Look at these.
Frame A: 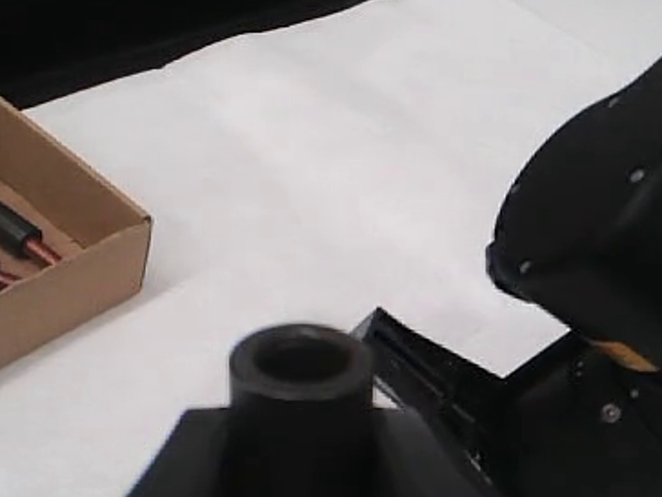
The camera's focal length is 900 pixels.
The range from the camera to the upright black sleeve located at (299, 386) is 10.3 centimetres.
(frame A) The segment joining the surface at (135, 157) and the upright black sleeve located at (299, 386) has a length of 46.7 centimetres.
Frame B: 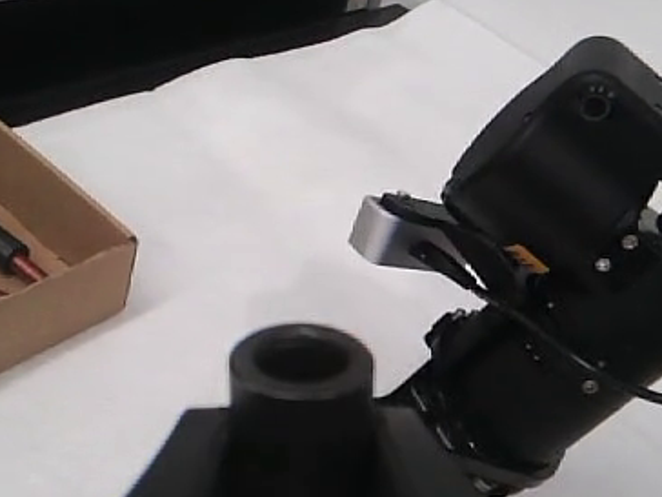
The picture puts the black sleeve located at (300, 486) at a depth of 10.4 centimetres.
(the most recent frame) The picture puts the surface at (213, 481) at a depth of 9.5 centimetres.
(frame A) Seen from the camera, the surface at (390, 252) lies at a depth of 53.9 centimetres.
